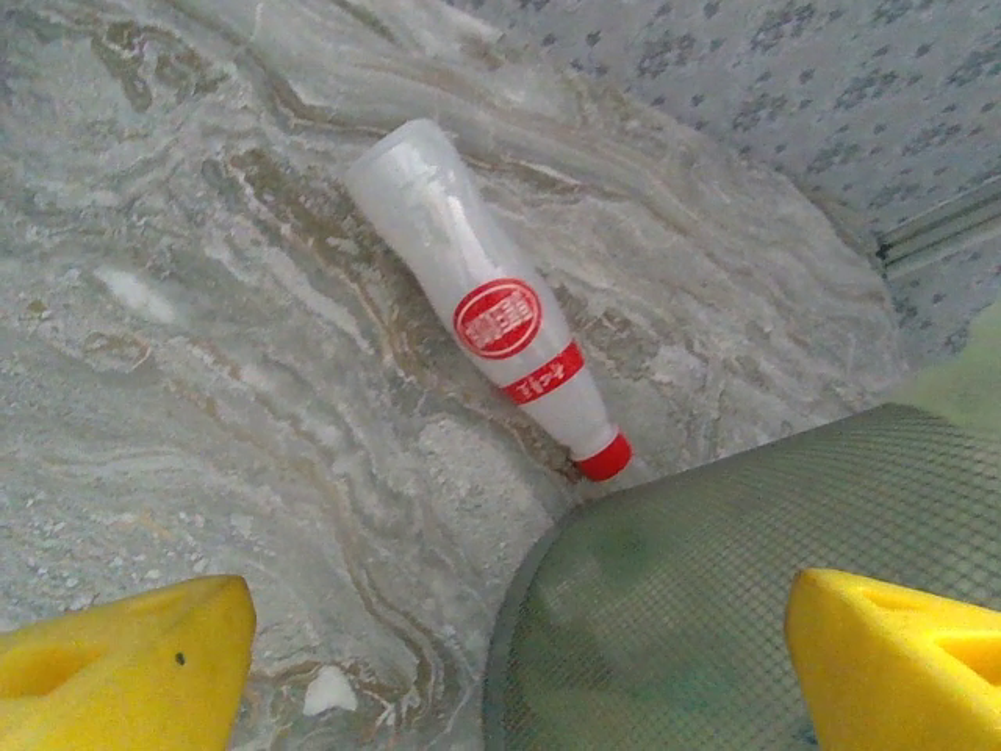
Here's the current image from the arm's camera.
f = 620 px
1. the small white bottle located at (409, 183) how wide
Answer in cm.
5.1 cm
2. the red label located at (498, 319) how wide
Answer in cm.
4.1 cm
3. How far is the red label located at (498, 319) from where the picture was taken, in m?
0.291 m
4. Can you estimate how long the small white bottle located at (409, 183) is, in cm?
20.4 cm
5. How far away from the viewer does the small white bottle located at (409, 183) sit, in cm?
27.7 cm
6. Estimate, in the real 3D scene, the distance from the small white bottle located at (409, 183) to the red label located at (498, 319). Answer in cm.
7.4 cm
